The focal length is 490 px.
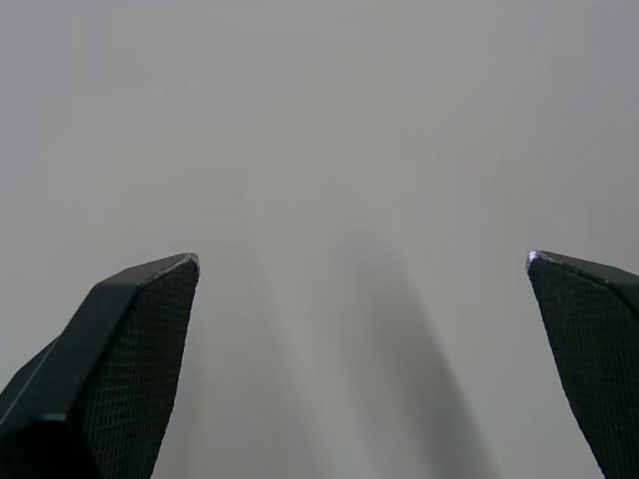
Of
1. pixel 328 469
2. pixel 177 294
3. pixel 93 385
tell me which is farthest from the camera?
pixel 328 469

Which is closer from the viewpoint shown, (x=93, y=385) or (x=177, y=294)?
(x=93, y=385)

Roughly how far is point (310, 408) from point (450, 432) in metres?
0.038

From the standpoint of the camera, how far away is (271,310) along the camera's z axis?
0.151 m

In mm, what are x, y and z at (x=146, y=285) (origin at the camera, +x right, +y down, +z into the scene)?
(-27, 7, 76)

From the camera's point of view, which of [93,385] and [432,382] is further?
[432,382]

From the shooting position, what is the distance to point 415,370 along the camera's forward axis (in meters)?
0.140

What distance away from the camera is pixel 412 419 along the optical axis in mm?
133

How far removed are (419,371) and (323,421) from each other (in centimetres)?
3.0

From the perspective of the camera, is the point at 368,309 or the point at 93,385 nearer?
the point at 93,385

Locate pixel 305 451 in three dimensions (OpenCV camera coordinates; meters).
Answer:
(-0.004, 0.055, 0.129)

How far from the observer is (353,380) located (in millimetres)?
140

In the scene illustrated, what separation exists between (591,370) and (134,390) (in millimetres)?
71

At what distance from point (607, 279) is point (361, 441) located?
0.081 metres

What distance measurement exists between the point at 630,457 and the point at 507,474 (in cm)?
6.1

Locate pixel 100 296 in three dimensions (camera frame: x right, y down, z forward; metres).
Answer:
(-0.032, 0.008, 0.071)

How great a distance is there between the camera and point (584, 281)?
0.079 m

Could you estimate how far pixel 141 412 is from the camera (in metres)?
0.070

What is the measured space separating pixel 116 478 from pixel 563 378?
7.5 cm

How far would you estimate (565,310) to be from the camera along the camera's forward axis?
8.6 centimetres

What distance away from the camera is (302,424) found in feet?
0.437

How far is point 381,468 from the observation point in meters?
0.127

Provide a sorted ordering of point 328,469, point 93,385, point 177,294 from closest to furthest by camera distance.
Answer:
1. point 93,385
2. point 177,294
3. point 328,469
